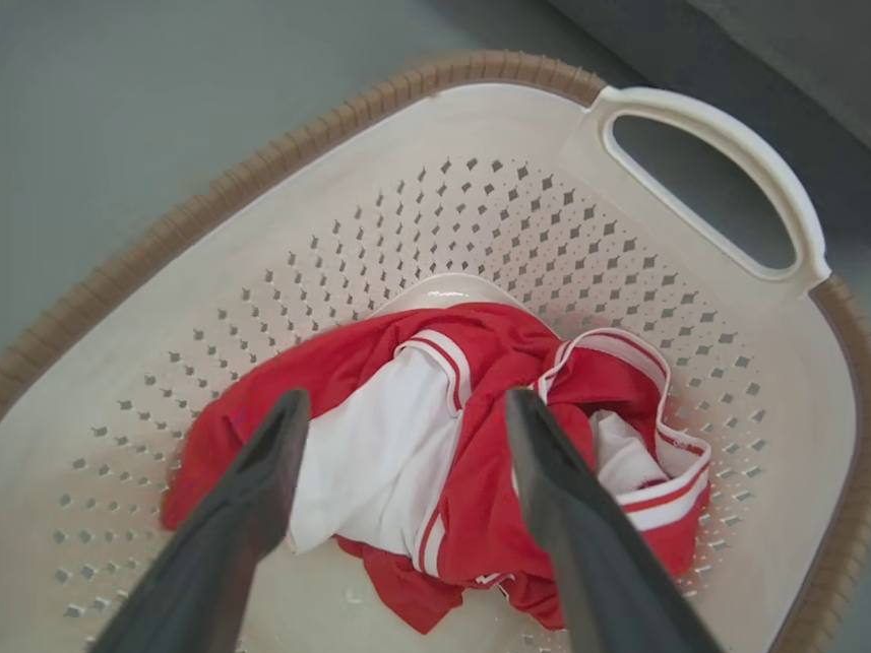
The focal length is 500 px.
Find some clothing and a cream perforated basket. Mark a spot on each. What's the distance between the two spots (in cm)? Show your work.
Clothing: at (407, 491), depth ≈ 22.3 cm
Cream perforated basket: at (465, 176), depth ≈ 24.6 cm
Gap across the image ≈ 15.6 cm
Depth gap = 24.6 - 22.3 = 2.3 cm
Total distance = √(gap across the image² + depth gap²) = √(15.6² + 2.3²) = 15.8 cm
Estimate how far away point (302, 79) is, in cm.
35.9
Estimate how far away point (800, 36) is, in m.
0.253
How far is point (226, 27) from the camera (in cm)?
35.8
